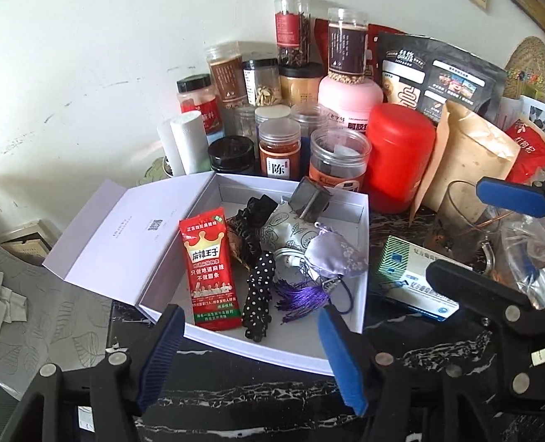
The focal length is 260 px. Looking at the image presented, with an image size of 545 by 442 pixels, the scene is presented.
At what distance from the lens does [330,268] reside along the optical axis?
265mm

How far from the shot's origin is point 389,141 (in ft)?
1.111

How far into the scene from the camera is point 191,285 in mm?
309

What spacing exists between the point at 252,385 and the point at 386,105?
44.7cm

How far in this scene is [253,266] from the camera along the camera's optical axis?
323 millimetres

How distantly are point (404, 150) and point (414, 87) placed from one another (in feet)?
0.487

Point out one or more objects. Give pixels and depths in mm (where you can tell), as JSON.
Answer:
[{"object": "dark metal cube", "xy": [309, 202], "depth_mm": 354}, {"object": "polka-dot hair tie", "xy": [259, 294]}, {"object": "open white box", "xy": [359, 302], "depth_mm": 274}, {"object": "red canister", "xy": [397, 157], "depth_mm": 347}, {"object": "glass", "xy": [464, 219]}, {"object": "medicine box", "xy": [409, 277], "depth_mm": 268}]

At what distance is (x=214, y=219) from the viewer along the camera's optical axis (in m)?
0.328

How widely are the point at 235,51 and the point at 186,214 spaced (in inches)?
12.51

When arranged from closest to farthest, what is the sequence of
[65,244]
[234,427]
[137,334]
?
[234,427], [137,334], [65,244]

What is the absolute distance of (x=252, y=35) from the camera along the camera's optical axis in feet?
1.351

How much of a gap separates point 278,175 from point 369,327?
0.269 metres

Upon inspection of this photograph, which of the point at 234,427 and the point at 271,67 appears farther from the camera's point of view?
the point at 271,67

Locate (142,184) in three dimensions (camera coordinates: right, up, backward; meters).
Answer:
(-0.291, 0.087, -0.520)

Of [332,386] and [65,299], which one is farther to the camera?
[65,299]

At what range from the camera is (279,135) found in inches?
14.47

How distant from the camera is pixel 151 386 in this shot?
65 millimetres

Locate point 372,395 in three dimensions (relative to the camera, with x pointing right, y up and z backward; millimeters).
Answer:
(32, -53, -61)
